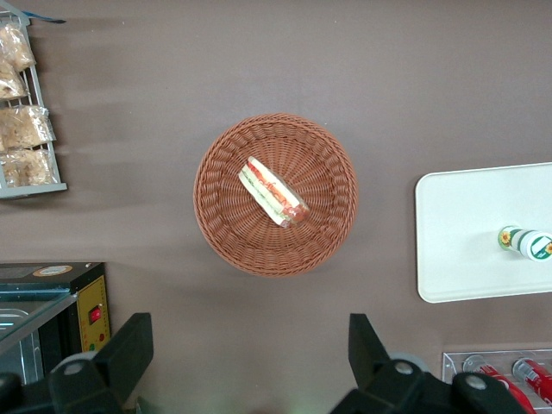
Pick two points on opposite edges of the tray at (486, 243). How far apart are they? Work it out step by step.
Actual span ≈ 25.7 cm
Opposite edges: (479, 169), (491, 296)
Span in the image = sqrt((491 - 479)^2 + (296 - 169)^2) = 128 px
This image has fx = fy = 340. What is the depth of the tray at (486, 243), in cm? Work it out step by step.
Depth = focal length * actual span / span in the image = 340 * 25.7 / 128 = 68.3 cm
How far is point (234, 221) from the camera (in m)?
0.622
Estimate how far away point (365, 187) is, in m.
0.637
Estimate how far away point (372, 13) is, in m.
0.591
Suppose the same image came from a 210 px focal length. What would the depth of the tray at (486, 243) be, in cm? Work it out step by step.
Depth = focal length * actual span / span in the image = 210 * 25.7 / 128 = 42.2 cm
